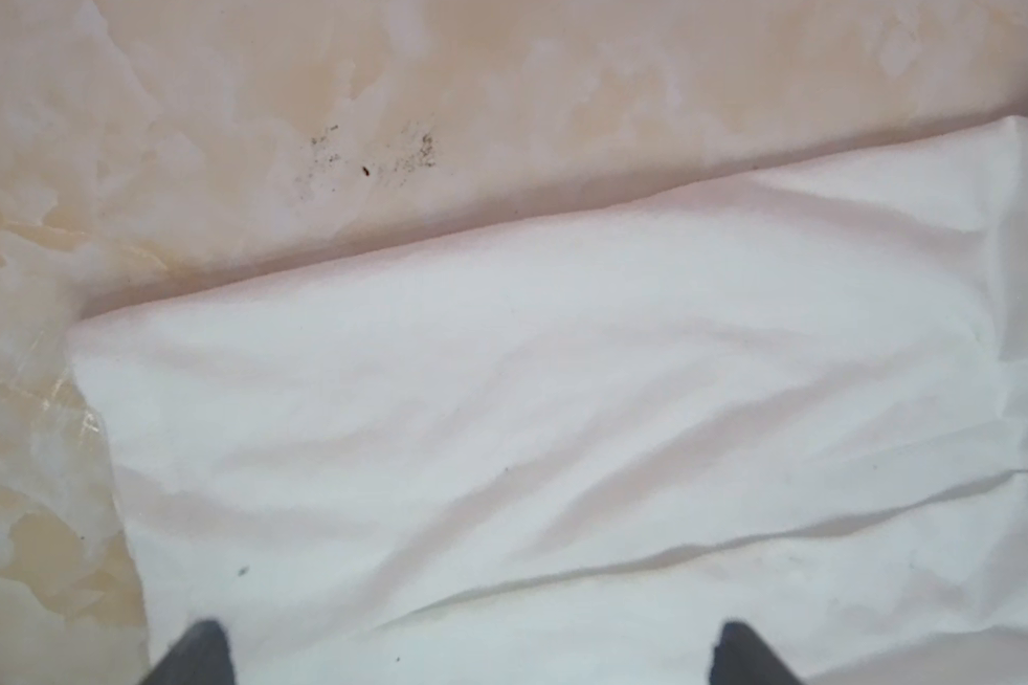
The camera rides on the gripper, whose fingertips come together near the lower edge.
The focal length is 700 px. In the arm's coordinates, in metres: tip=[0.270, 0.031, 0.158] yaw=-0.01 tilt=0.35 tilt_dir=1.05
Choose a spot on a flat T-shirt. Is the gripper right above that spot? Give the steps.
Flat T-shirt: at (573, 398)
Going straight down, the gripper lands at: (383, 346)
Offset right in the image: about 0.069 m
Offset up in the image: about -0.022 m
Image right, in the arm's axes = (cos(yaw), sin(yaw)) = (cos(-0.01), sin(-0.01)) = (1.000, -0.010)
Image up, in the arm's axes = (-sin(yaw), cos(yaw)) = (0.010, 1.000)
Move = offset right * image right + offset up * image up = 0.069 * (1.000, -0.010) + (-0.022) * (0.010, 1.000) = (0.069, -0.023) m
Target = tip + move = (0.270, 0.031) + (0.069, -0.023) = (0.339, 0.008) m
Length of the move = sqrt(0.069^2 + (-0.023)^2) = 0.073 m
Lined up (within 0.02 m)? 0.073 >= 0.02, so no
